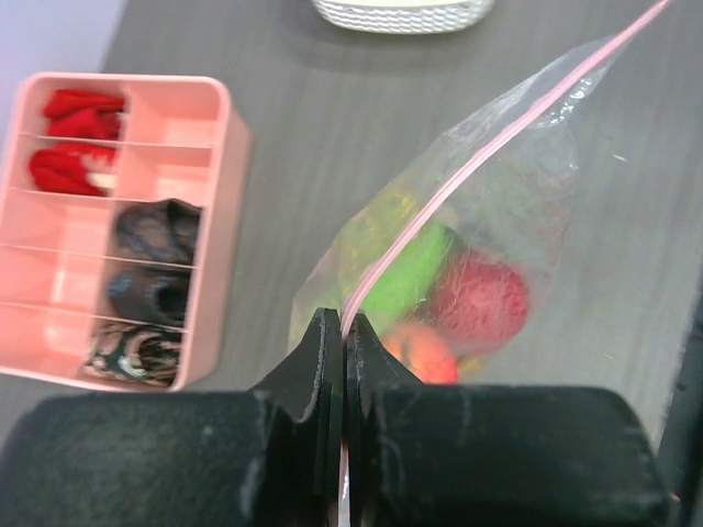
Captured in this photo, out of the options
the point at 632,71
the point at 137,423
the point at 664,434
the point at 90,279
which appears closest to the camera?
the point at 137,423

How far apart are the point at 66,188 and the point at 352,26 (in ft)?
1.126

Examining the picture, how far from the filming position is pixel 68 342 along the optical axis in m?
0.480

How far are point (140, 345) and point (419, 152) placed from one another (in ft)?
1.078

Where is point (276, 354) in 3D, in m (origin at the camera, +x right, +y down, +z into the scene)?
(-0.080, 0.092, 0.453)

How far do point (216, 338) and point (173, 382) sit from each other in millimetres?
68

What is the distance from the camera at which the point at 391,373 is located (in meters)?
0.090

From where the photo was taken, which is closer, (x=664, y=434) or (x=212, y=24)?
(x=664, y=434)

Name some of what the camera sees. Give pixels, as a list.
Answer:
- zipper (465,170)

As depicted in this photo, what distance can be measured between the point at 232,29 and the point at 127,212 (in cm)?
25.7

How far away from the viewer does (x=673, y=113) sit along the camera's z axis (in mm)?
414

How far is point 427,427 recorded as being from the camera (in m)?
0.032

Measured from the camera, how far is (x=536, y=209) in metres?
0.422

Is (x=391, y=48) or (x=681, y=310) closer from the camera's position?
(x=681, y=310)

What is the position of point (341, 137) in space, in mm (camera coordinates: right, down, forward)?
(-12, -139, 467)

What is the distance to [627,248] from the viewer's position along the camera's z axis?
0.408 m

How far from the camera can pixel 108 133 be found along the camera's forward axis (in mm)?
441

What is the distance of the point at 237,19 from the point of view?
50.4 centimetres
